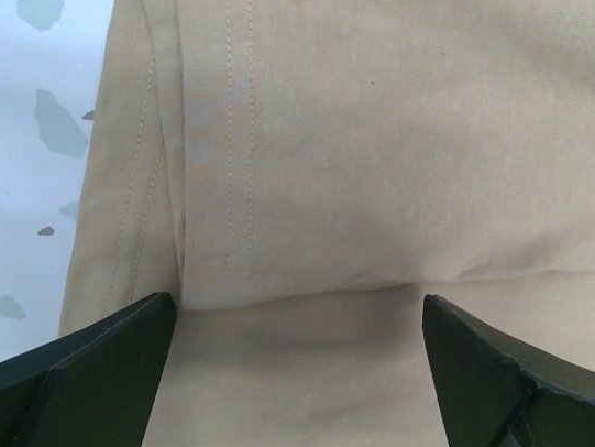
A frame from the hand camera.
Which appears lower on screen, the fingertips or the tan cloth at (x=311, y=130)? the fingertips
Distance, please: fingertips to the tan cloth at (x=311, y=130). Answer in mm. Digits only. 59
